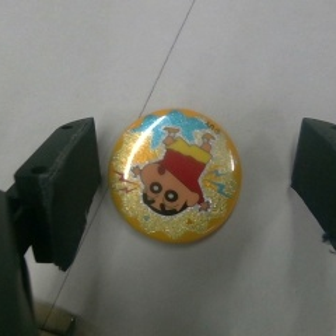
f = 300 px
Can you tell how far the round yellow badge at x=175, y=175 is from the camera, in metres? 0.10
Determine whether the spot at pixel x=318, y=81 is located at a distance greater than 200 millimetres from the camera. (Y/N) N
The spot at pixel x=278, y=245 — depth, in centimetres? 10
